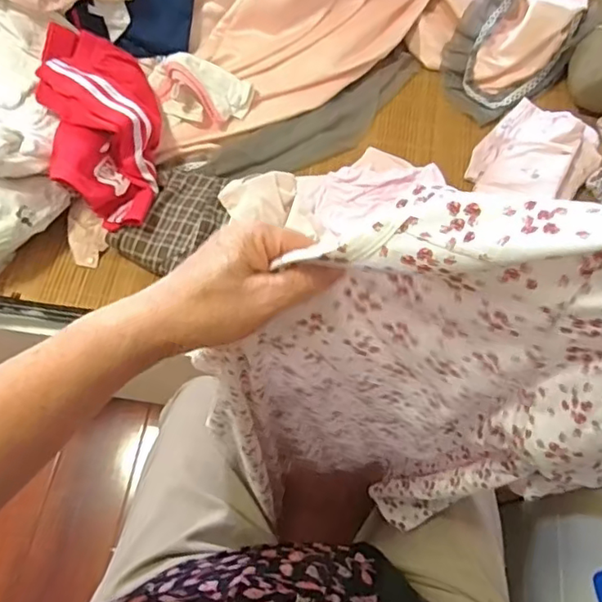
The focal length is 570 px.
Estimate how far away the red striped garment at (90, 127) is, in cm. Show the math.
Edge pixels: (82, 30), (116, 230)
Physical size ≈ 28.5 cm
Size in pixels = √((116 - 82)² + (230 - 30)²) = 203 px
Depth = focal length · physical size / size in pixels = 570 · 28.5 / 203 = 80.0 cm
